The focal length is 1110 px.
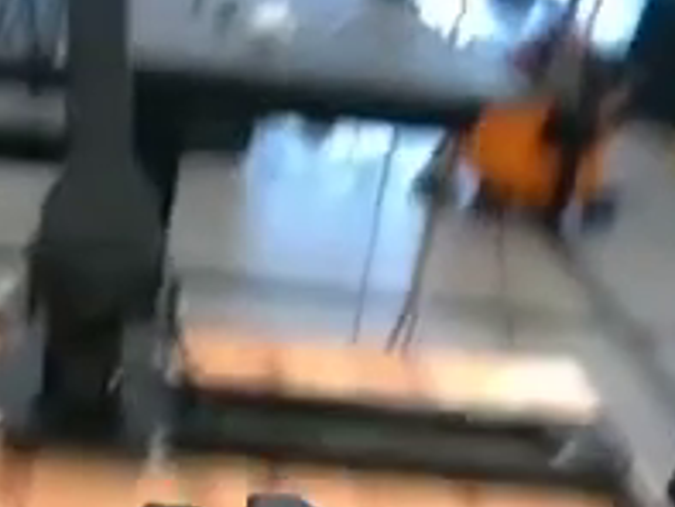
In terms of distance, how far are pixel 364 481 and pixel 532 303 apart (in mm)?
2435

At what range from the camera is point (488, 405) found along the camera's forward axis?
84.7 centimetres

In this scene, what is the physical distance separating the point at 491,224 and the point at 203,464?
2.963m

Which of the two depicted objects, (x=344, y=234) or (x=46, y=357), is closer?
(x=46, y=357)

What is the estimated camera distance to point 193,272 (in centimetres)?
289.0

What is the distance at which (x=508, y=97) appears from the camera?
1210mm

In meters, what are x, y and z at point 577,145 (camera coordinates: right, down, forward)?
(0.690, -0.314, 3.565)

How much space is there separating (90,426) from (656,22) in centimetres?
429.0

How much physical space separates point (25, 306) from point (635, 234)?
323.0cm

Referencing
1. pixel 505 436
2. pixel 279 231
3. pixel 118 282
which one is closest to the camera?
pixel 118 282

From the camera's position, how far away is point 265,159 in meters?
3.774

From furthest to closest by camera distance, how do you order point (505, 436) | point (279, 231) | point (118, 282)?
point (279, 231)
point (505, 436)
point (118, 282)

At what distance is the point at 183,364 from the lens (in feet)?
2.586

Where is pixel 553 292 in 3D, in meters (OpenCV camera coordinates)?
(0.571, 0.115, 3.234)

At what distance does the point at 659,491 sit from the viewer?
79.1 centimetres

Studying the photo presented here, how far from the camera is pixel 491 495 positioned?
76.8cm

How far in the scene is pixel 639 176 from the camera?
14.371 ft

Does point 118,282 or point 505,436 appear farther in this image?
point 505,436

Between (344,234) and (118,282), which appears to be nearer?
(118,282)

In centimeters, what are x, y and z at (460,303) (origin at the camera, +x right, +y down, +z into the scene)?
(30.6, 13.5, 304.3)

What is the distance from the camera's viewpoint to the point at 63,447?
705mm

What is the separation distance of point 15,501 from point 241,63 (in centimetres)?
59.6

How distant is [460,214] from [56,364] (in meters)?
2.996
